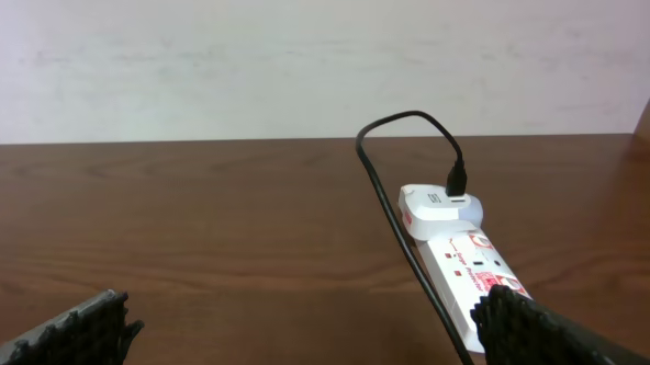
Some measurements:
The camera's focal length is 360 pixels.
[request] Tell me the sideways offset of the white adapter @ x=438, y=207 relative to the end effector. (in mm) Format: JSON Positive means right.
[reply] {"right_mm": 134}
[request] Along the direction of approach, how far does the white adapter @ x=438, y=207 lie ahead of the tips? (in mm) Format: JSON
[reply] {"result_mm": 230}
